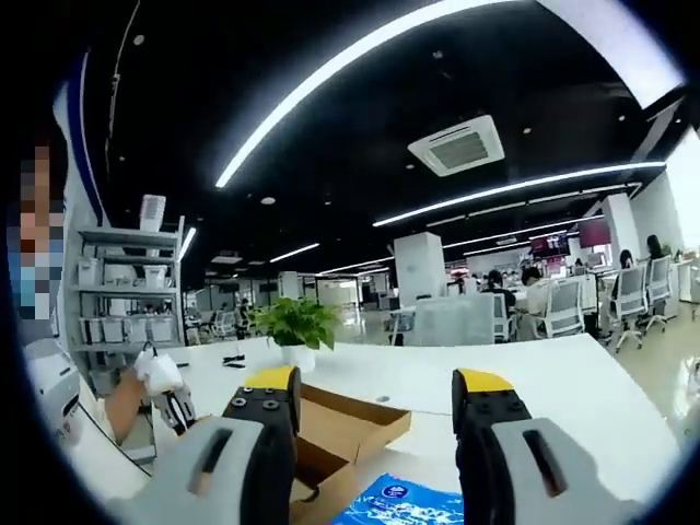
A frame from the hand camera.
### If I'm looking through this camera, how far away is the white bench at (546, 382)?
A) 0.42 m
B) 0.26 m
A)

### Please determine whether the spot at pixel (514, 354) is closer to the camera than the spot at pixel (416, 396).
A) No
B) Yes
A)

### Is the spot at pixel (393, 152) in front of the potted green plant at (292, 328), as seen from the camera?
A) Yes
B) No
B)

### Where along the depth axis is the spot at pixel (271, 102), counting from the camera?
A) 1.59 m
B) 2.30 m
A)

